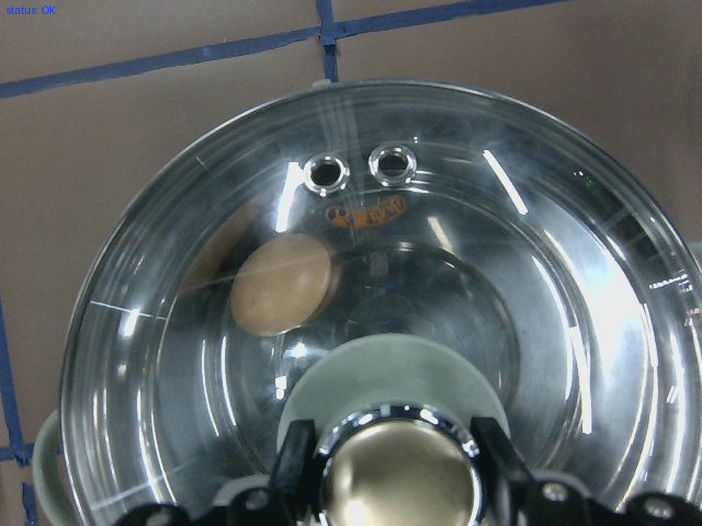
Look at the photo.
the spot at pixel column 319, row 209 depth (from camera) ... 9.7 inches
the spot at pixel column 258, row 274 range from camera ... 10.0 inches
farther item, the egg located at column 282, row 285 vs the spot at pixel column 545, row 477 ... the egg located at column 282, row 285
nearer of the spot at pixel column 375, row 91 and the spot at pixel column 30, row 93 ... the spot at pixel column 375, row 91
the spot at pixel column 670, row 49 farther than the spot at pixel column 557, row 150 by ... 4.7 inches
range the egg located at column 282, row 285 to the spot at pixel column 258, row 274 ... 0.5 inches
